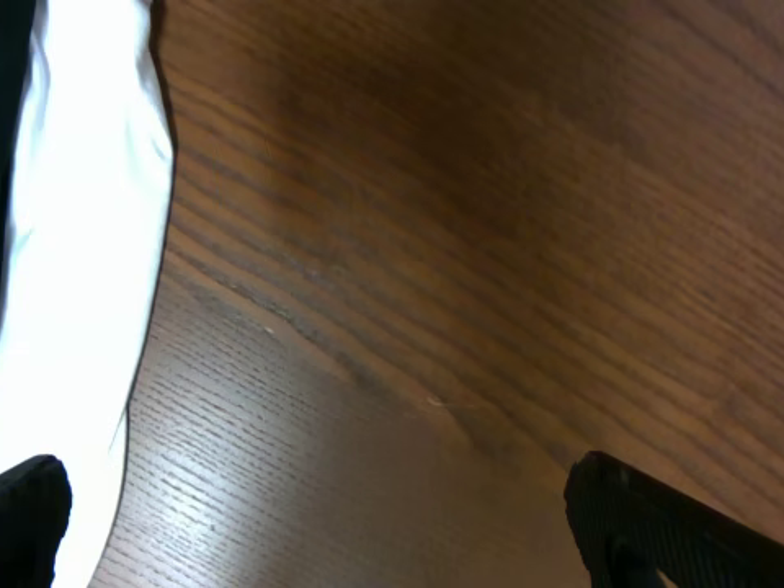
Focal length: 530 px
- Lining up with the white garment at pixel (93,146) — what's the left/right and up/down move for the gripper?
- I'd say 9.0 centimetres to the left and 3.3 centimetres up.
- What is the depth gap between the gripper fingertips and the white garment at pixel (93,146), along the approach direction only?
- That'd be 14.3 centimetres.
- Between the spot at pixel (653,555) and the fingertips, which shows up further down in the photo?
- The spot at pixel (653,555) is further down in the photo.
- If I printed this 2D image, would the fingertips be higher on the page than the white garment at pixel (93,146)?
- No.
